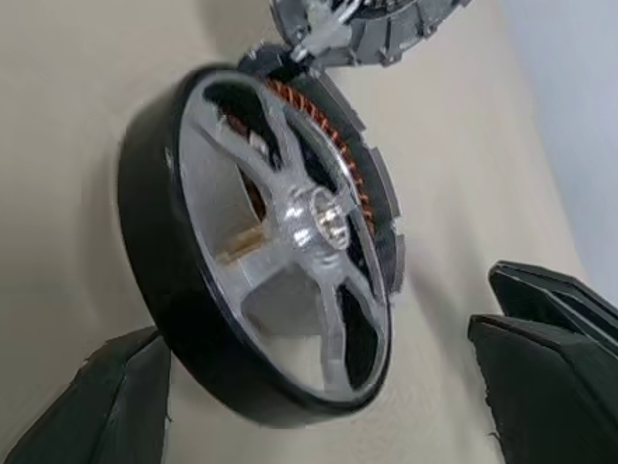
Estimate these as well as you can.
Of the surface at 579,324 and the surface at 60,180, which has the smaller depth? Answer: The surface at 60,180.
How far is the surface at 579,324 away from the spoked rotor near 262,265? Answer: 16.5 centimeters.
How far from the surface at 576,376 is the surface at 324,324? Answer: 5.9 centimeters.
What distance separates the spoked rotor near 262,265 from the camera? Answer: 11.0 centimeters.
Could you work out the distance between the surface at 252,119 and the surface at 178,129? Answer: 3.3 centimeters.
Report the point-to-point distance between the surface at 60,180 and the surface at 2,227. Answer: 1.9 centimeters.
What's the distance from my viewpoint to the surface at 2,227? Answer: 10.9 centimeters.
